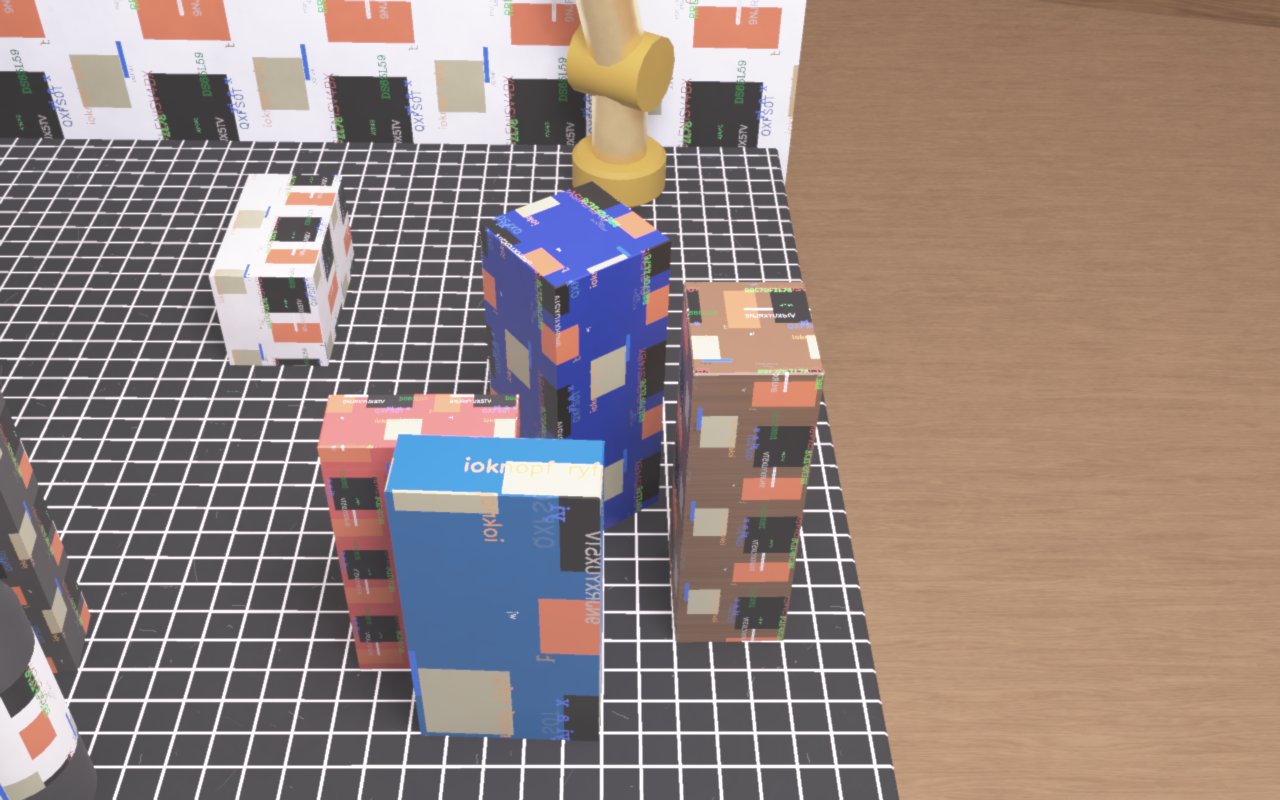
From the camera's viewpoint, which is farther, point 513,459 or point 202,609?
point 202,609

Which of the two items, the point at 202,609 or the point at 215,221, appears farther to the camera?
the point at 215,221

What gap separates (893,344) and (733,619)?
1777 millimetres

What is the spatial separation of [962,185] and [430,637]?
8.057 feet

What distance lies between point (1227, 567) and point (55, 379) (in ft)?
5.84

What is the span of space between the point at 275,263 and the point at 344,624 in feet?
0.89

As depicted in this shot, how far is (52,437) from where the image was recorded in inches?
34.41

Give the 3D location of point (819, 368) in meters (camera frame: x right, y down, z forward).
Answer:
(0.087, -0.015, 0.627)

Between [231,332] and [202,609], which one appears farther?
[231,332]

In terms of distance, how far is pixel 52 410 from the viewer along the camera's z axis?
0.89m

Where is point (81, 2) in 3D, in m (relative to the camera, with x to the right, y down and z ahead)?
(-0.464, -0.331, 1.079)

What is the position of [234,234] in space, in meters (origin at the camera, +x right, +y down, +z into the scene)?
(-0.287, -0.117, 0.918)

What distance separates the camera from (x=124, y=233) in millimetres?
1055

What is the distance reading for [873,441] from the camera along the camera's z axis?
7.387ft

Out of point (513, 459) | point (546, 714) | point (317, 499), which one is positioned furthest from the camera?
point (317, 499)

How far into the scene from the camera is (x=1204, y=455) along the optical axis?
2.25 meters

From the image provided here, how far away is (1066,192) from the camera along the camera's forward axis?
2.87 metres

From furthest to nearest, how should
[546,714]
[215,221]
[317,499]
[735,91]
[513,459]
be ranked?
1. [735,91]
2. [215,221]
3. [317,499]
4. [546,714]
5. [513,459]

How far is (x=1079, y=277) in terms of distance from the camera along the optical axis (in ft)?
8.64

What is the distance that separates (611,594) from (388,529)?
0.567ft

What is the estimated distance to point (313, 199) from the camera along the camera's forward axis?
3.129ft

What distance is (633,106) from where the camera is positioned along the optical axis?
3.413ft

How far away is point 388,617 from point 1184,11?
3.48 meters
